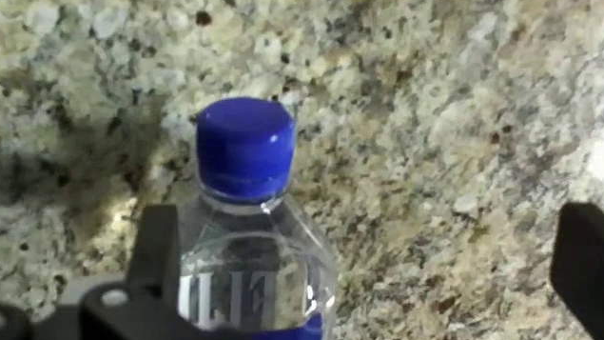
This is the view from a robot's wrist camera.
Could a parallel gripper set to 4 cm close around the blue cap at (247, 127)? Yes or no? Yes.
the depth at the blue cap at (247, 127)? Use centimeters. I'd estimate 20.5 cm.
